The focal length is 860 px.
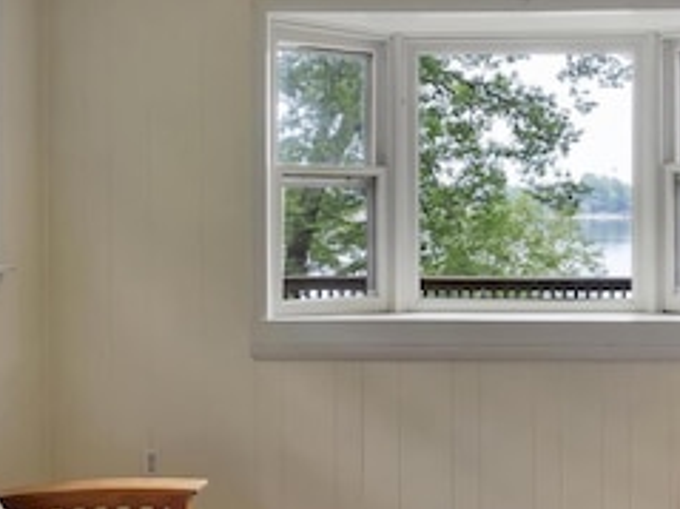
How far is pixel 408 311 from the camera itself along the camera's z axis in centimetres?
349

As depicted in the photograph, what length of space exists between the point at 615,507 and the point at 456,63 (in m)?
1.83

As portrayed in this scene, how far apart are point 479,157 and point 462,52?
438 mm

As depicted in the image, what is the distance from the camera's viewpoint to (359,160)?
353cm

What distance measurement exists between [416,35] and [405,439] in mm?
1584

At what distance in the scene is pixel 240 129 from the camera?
131 inches

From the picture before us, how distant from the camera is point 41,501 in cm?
272

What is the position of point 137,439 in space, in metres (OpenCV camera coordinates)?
(-0.71, 0.68, 3.51)

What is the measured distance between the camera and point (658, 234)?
326cm

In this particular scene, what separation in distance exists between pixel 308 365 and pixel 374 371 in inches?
9.6

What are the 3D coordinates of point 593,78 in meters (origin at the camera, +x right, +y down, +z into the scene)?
(1.04, -0.72, 3.35)

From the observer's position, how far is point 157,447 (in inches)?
138

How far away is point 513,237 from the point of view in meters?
3.43

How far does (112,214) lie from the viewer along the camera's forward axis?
3.47 meters

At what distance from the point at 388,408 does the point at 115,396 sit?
103 centimetres

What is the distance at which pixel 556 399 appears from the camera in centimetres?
313

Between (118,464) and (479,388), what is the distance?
1.38m

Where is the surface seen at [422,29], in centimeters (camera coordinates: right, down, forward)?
(34, -90, 340)
